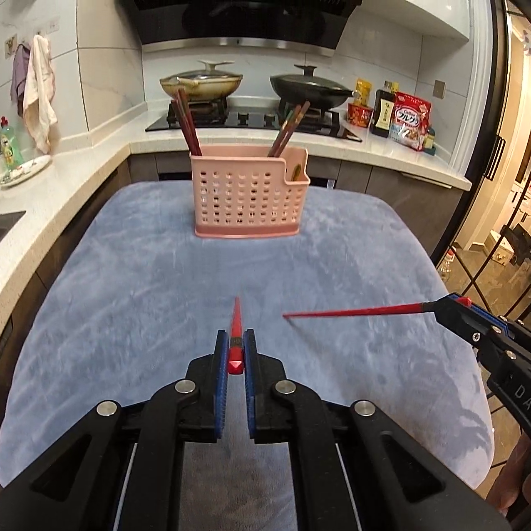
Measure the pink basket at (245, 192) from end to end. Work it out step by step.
Physical size ≈ 17.8 cm
Edge pixels: (193, 191), (306, 191)
Apparent size = 306 - 193 = 113 px
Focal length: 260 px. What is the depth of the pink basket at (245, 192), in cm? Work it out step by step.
Depth = focal length · physical size / apparent size = 260 · 17.8 / 113 = 41.0 cm
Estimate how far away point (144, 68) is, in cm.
91.6
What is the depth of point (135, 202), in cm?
51.4
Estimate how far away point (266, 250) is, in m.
0.42
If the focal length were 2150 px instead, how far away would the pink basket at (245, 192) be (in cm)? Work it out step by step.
Depth = focal length · physical size / apparent size = 2150 · 17.8 / 113 = 338.7 cm
